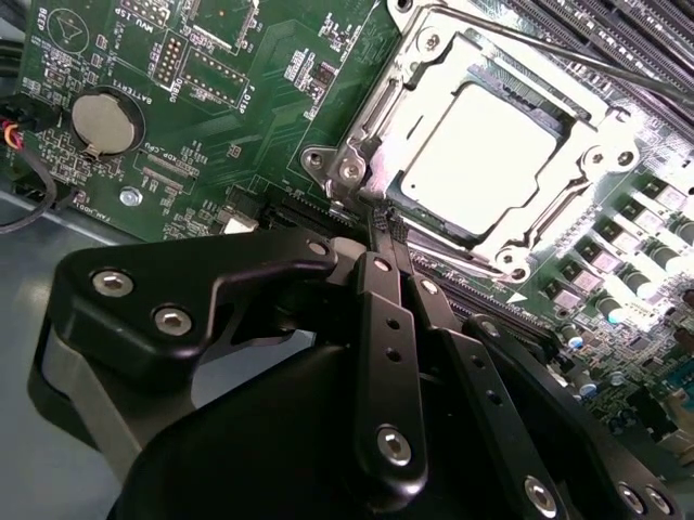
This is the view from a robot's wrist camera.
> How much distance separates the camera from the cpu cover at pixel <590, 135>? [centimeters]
It's about 14.0 centimeters away.
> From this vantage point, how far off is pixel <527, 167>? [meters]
Roughly 0.145 meters from the viewpoint.
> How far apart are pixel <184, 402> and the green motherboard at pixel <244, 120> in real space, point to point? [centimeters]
That's roughly 10.2 centimeters.
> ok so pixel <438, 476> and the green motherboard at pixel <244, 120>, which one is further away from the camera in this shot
Looks like the green motherboard at pixel <244, 120>.
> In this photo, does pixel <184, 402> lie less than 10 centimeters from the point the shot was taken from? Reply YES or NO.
YES
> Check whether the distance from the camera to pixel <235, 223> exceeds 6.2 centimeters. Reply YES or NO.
YES
